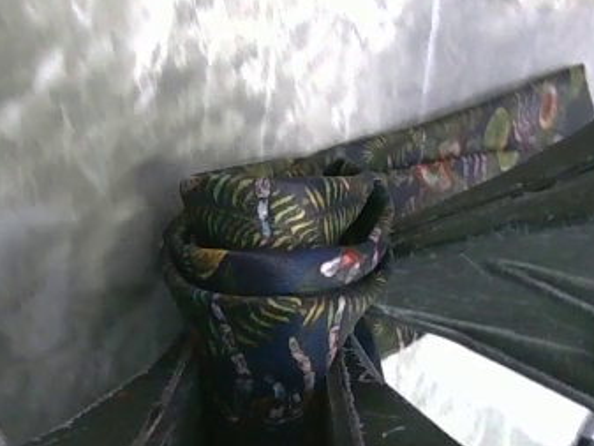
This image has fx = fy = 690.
What's the camera depth reading for the point at (471, 127)?
=> 24.1 cm
What's the camera depth reading for the point at (157, 327)?
=> 14.6 cm
What's the camera depth reading for the point at (101, 323)?
=> 13.4 cm
What's the camera depth reading for the point at (83, 27)?
=> 12.2 cm
What's the camera depth reading for the point at (29, 14)?
=> 11.4 cm
What's the camera depth reading for the point at (55, 110)?
=> 12.0 cm
